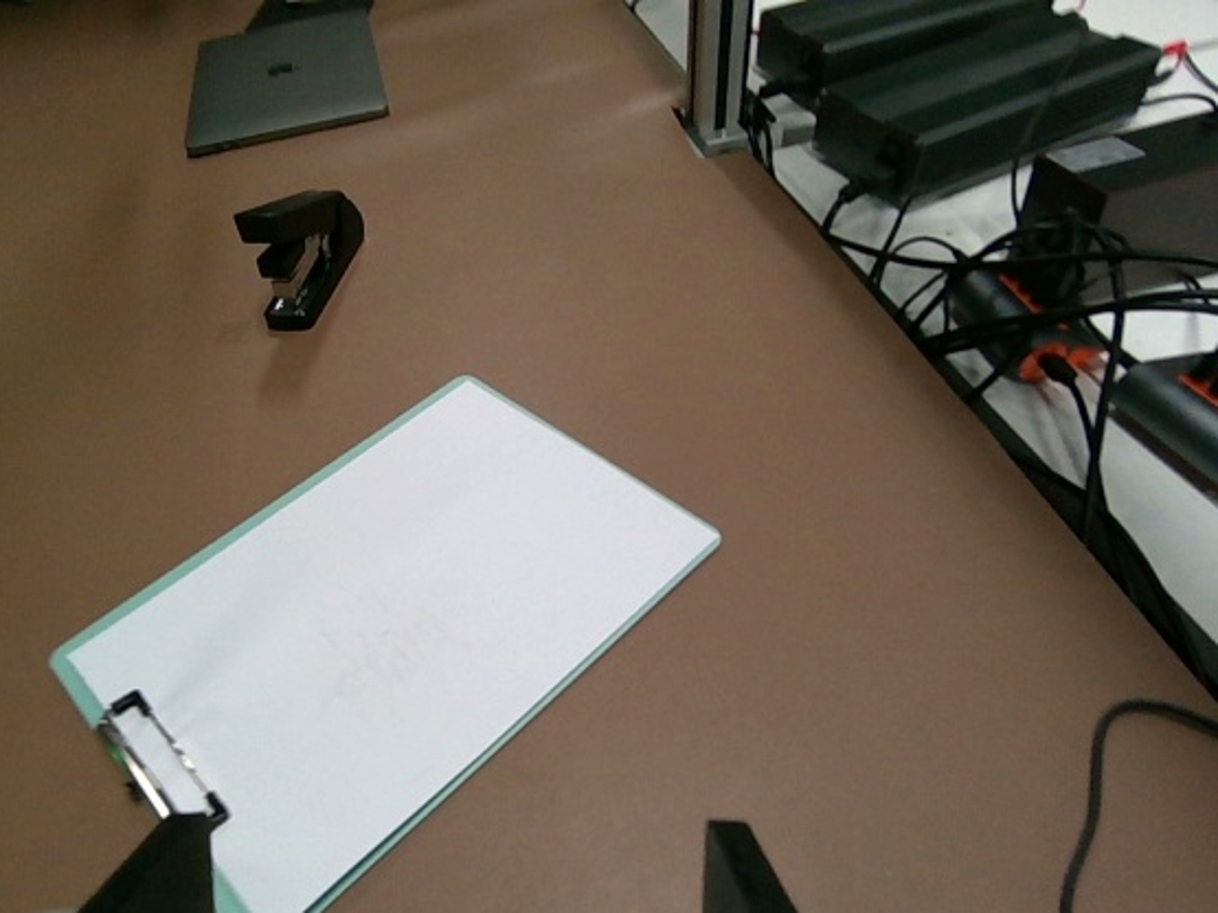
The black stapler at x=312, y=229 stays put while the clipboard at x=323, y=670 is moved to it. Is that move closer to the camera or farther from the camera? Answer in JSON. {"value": "farther"}
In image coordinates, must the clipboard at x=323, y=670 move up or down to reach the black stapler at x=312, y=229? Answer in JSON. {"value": "up"}
